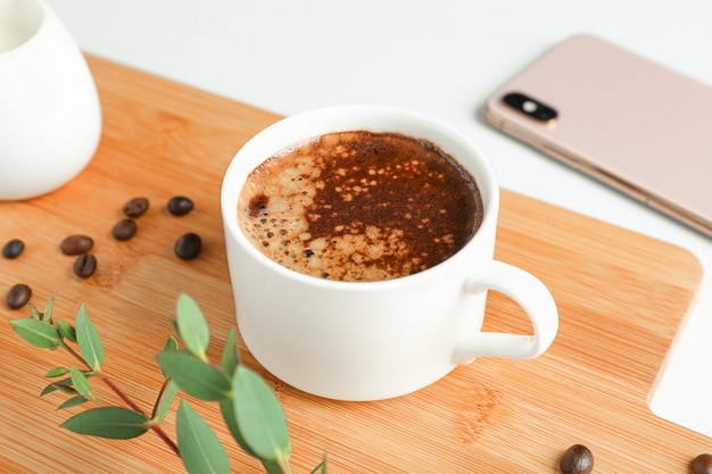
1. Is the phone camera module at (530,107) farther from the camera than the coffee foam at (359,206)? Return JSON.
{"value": true}
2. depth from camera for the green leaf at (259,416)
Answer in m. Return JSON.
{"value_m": 0.351}
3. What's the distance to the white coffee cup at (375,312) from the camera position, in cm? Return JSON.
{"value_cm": 42.6}
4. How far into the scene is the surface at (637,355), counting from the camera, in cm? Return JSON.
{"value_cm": 47.8}
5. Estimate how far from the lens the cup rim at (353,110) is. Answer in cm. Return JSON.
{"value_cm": 48.6}
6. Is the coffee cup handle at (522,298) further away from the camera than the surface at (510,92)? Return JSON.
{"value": false}
